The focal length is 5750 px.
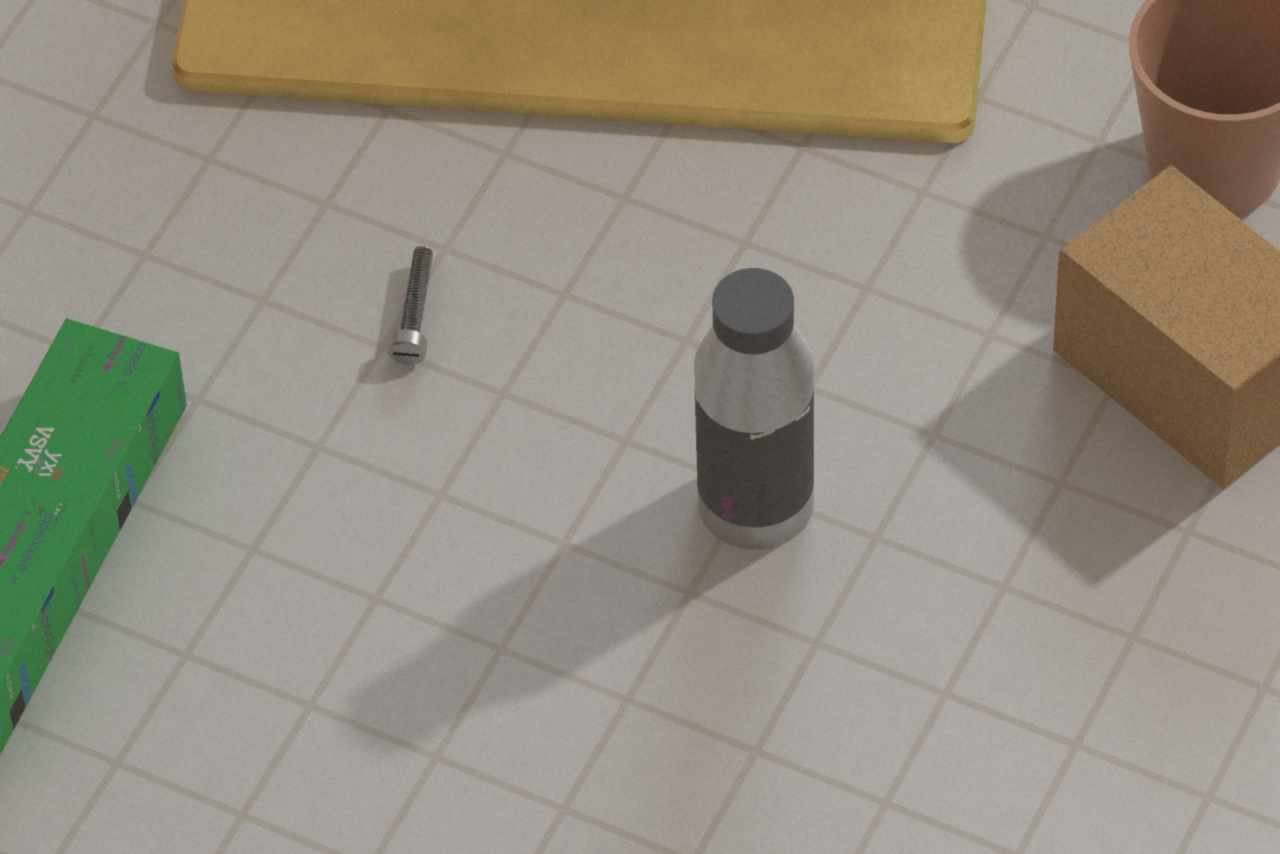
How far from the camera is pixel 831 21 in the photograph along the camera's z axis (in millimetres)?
2327

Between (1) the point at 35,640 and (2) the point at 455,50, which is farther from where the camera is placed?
(2) the point at 455,50

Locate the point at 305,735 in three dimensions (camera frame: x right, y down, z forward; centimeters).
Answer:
(-12.5, 11.5, 214.7)

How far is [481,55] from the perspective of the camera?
7.615 ft

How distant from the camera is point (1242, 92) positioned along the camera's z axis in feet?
7.523

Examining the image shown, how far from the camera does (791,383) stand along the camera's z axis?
6.947ft

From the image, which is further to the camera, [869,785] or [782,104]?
[782,104]

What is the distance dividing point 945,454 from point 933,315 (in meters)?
0.067

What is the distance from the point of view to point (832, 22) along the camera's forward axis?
2.327 m

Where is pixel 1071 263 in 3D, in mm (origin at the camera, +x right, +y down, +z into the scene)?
(164, -62, 2188)

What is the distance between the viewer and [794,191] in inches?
90.23

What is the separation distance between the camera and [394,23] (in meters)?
2.332

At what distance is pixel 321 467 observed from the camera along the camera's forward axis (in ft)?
7.279

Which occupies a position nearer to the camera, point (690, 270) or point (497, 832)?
point (497, 832)

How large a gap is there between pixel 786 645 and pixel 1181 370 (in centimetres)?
18.2

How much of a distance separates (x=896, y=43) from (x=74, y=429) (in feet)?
1.242

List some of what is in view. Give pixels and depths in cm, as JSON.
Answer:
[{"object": "box", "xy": [1178, 322], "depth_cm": 216.8}, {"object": "bolt", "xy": [409, 334], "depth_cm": 223.6}]

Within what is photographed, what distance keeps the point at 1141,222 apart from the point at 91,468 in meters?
0.411
